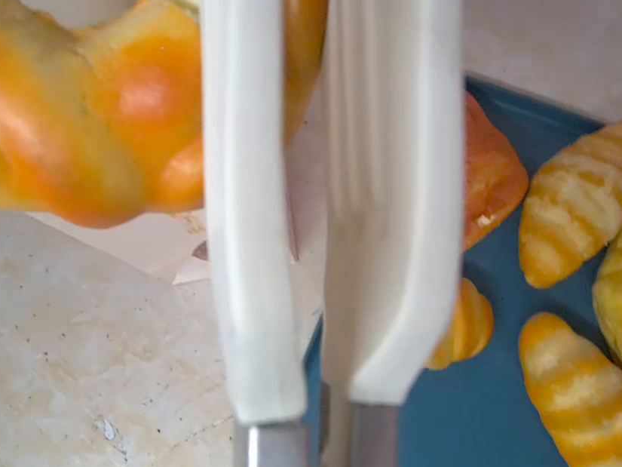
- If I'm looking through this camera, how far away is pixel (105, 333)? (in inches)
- 16 inches.
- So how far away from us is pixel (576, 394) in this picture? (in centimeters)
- 34 centimeters.
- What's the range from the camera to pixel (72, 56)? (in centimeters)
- 10 centimeters.
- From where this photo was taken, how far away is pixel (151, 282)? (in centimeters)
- 42 centimeters.
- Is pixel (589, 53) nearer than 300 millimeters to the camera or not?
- No.
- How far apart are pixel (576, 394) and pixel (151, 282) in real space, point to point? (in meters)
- 0.33 meters.
